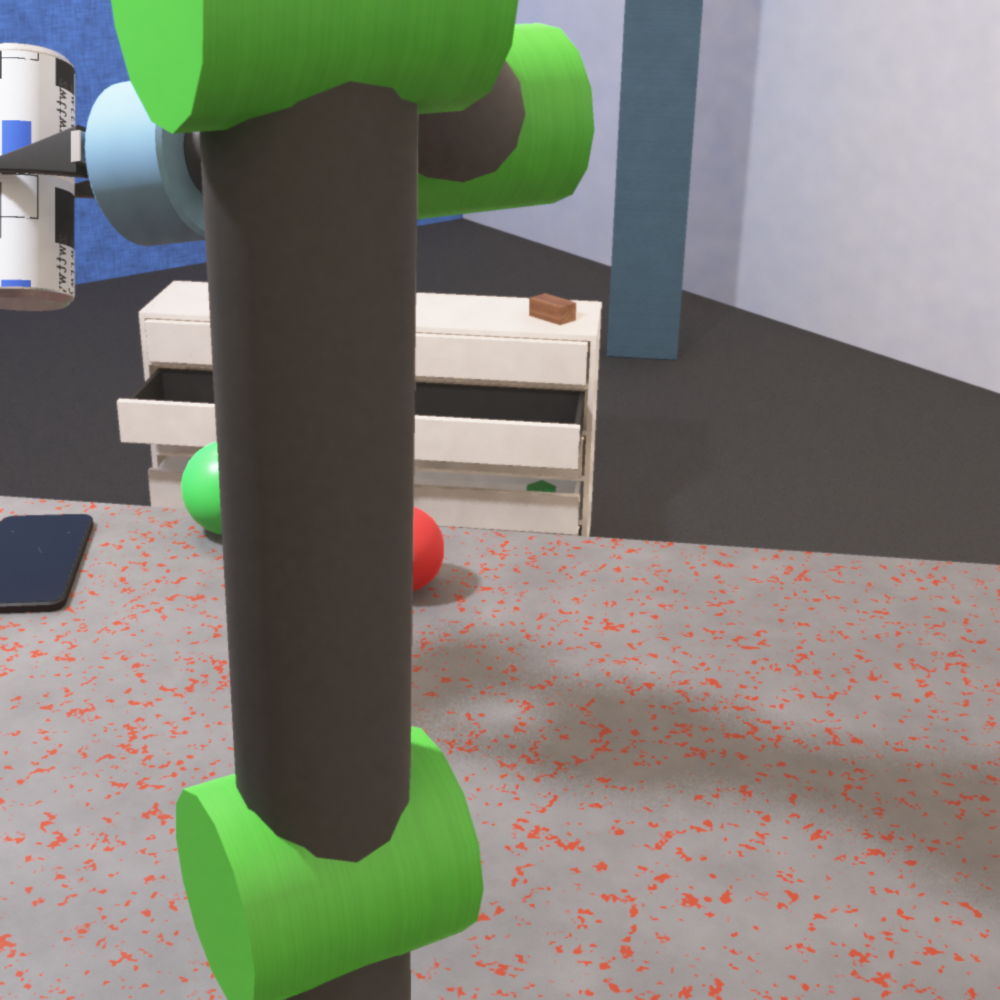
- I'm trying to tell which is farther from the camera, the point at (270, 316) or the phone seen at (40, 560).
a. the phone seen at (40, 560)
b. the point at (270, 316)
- a
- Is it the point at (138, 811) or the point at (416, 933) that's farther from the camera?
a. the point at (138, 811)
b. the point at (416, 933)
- a
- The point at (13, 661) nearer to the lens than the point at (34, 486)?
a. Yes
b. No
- a
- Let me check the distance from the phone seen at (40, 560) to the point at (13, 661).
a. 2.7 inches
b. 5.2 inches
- b
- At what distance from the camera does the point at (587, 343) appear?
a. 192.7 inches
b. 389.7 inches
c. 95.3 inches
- c
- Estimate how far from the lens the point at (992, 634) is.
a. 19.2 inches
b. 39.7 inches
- b
